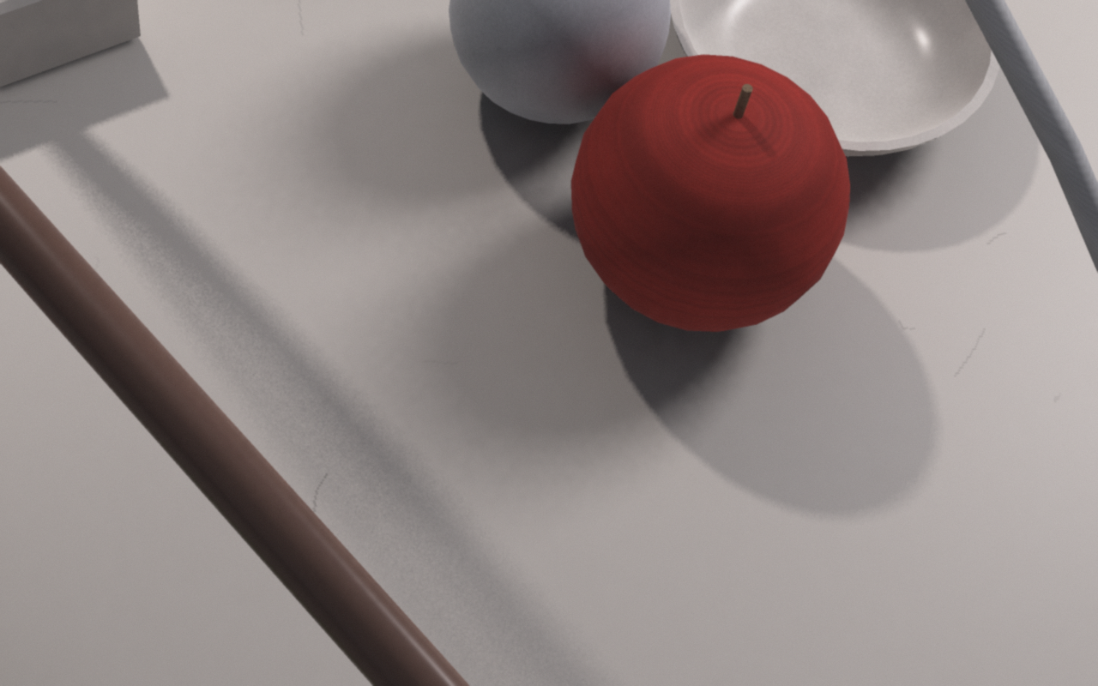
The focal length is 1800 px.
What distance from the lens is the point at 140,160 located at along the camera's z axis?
483mm

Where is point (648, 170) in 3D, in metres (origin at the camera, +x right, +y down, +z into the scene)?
(0.024, -0.042, 0.432)

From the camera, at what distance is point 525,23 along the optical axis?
463 mm

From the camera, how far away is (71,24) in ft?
1.585

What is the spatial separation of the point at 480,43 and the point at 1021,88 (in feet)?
0.885

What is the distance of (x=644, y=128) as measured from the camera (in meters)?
0.436

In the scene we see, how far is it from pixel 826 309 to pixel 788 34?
94mm

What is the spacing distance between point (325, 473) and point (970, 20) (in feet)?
0.771

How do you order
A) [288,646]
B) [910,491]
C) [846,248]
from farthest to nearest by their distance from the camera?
[846,248], [910,491], [288,646]

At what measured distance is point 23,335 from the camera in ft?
1.481

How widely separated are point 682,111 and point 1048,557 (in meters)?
0.148

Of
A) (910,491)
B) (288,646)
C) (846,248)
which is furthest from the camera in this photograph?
(846,248)

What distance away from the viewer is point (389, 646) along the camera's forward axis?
0.652 feet

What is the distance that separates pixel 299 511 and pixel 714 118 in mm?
249

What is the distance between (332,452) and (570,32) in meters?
0.124

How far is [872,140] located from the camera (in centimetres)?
51.0

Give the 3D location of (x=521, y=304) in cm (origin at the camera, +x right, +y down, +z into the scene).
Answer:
(-0.7, -1.0, 47.6)

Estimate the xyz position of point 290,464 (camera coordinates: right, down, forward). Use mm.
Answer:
(-64, 30, 443)

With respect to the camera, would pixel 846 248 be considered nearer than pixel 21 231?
No

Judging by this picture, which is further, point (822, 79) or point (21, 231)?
point (822, 79)

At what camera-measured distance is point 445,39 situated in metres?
0.520

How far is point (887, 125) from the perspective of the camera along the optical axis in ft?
1.699
